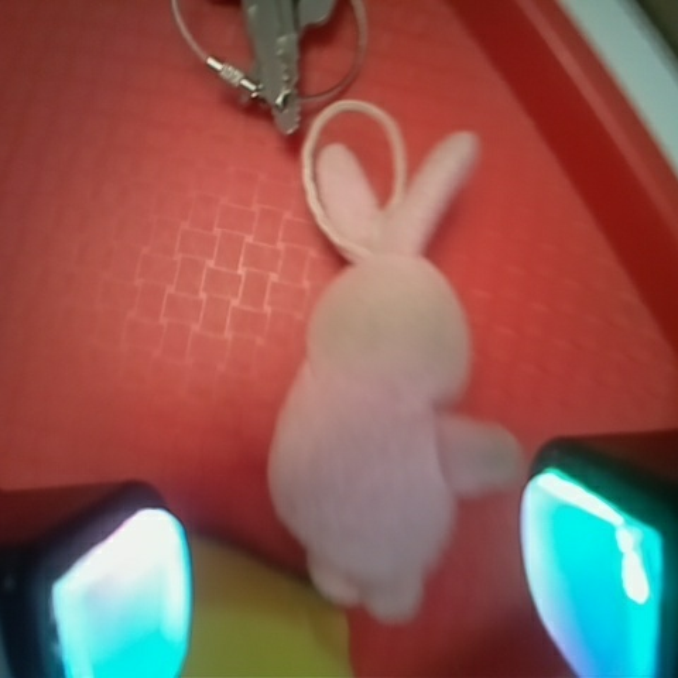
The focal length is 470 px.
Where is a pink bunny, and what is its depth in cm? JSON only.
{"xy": [372, 425], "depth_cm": 8.5}
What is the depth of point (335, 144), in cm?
11.2
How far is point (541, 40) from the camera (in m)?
0.113
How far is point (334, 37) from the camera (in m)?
0.121
